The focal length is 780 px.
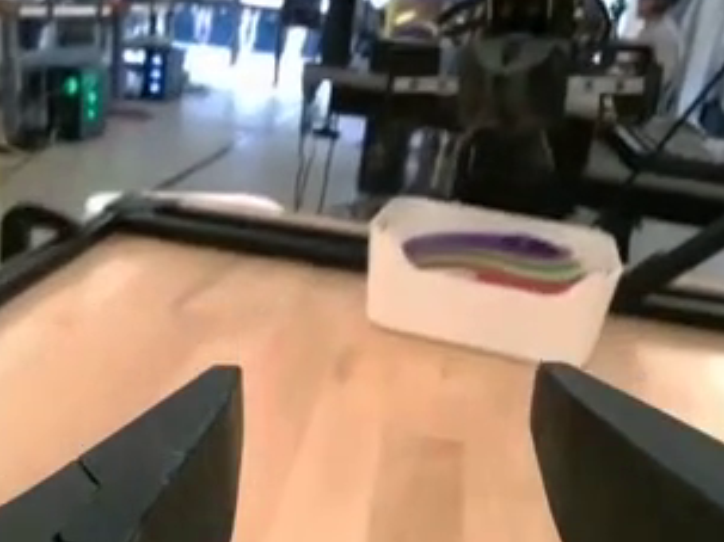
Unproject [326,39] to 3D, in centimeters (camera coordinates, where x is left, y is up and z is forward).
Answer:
(5.7, 35.3, 117.9)

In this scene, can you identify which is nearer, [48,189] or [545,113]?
[545,113]

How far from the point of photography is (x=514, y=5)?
1.799ft

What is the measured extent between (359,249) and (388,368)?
0.23m

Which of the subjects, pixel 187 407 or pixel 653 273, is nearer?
pixel 187 407

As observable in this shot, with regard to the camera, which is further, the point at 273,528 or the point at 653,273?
the point at 653,273

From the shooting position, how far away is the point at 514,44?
53.8 cm

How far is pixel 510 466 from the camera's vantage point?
0.46 m

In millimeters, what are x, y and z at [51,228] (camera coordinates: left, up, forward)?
(286, 39, 695)

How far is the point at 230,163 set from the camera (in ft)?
14.10

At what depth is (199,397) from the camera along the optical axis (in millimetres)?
93

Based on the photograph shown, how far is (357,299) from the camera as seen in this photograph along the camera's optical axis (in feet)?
2.24

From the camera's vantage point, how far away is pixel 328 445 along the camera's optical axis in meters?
0.46

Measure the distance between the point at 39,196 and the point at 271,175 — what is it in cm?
119.6

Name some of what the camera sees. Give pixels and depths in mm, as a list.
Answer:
- white basket (488, 309): 594 mm
- bare pale wooden table (264, 313): 627 mm
- nested measuring cups (507, 259): 624 mm

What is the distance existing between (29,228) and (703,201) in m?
0.83

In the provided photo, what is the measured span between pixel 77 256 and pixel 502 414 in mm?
402

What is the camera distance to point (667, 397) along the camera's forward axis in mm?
576
